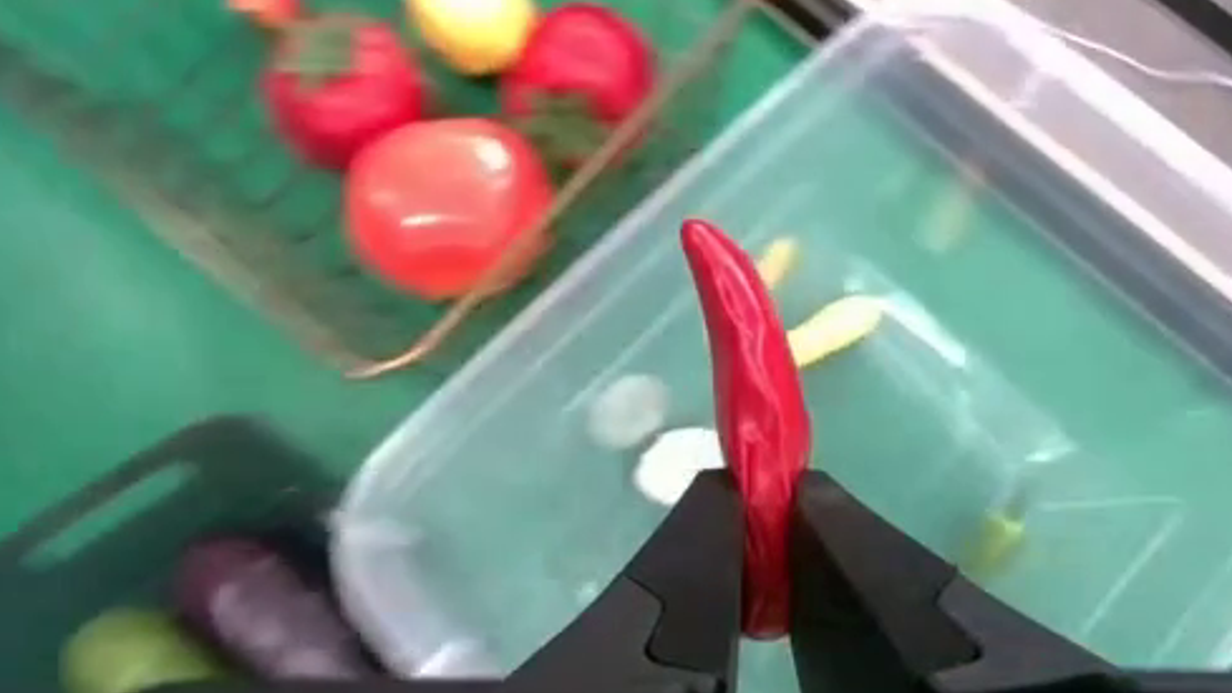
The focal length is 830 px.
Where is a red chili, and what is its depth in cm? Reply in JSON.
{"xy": [762, 417], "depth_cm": 10.2}
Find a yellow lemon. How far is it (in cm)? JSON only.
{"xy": [469, 6], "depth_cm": 37.6}
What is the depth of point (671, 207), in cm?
24.0
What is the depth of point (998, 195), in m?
0.404
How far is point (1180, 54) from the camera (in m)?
1.440
